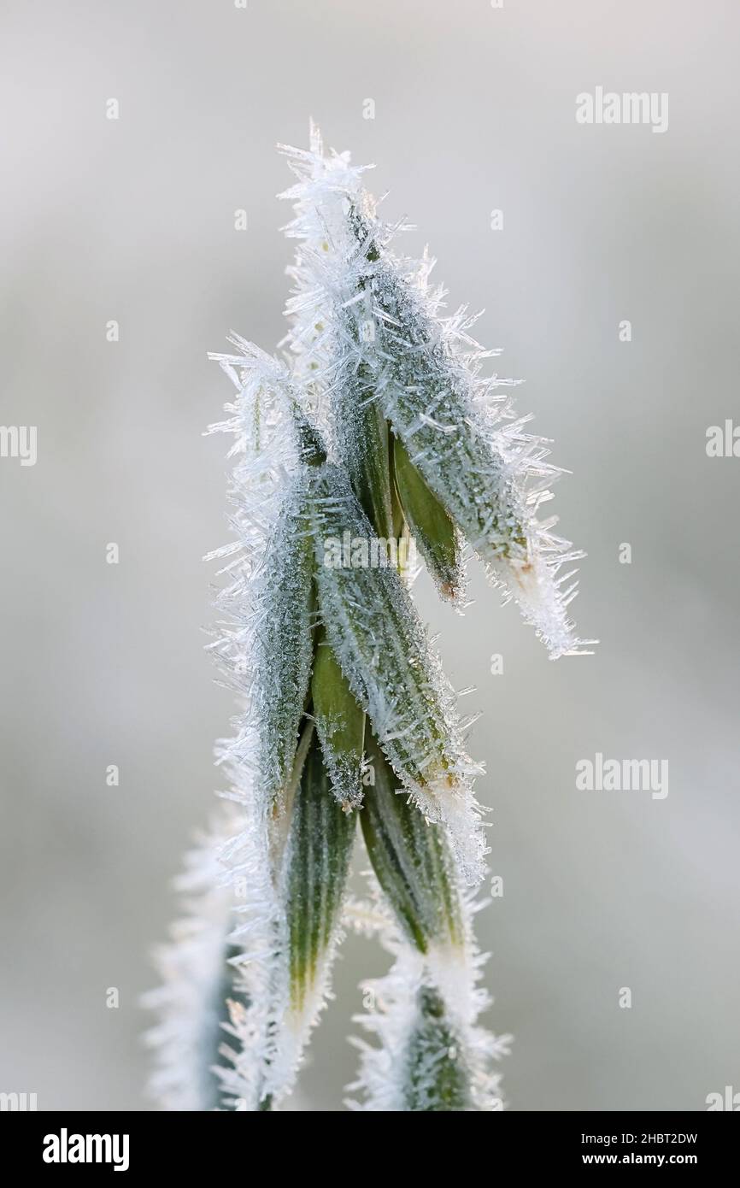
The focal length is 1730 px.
Can you tell how far the green seed husk @ (314, 874) is from the camera?

10.6 cm.

Would you say the surface at (478, 457) lies more than 8 cm from where the camera is?

Yes.

how far away is the surface at (291, 952) from the camera in this shot

10.5 cm.

